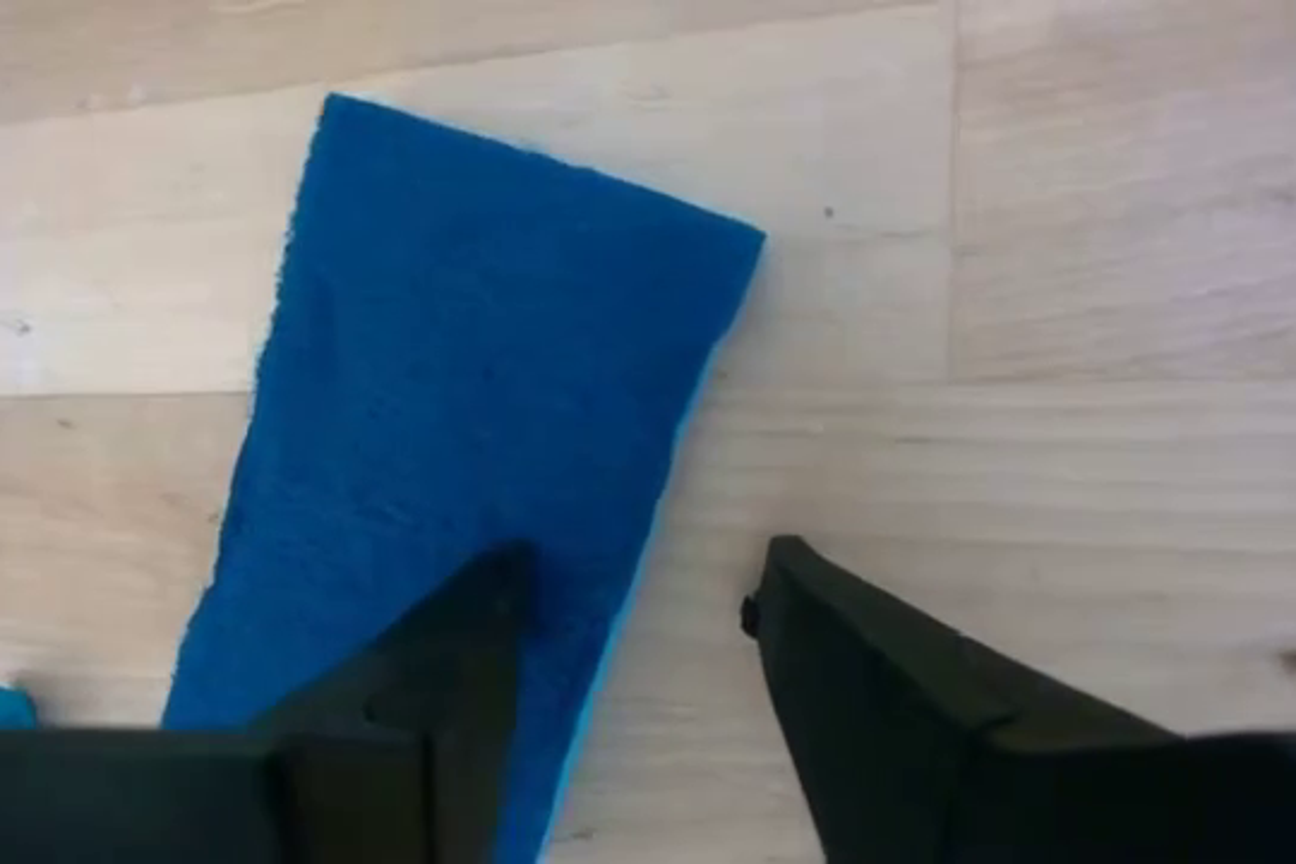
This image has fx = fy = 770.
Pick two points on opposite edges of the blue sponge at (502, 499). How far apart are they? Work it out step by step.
Physical size ≈ 5.6 cm
Opposite edges: (254, 411), (641, 549)
Apparent size = √((641 - 254)² + (549 - 411)²) = 411 px
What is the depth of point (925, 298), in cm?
9.1
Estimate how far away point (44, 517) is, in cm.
12.3
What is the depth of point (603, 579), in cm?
10.0
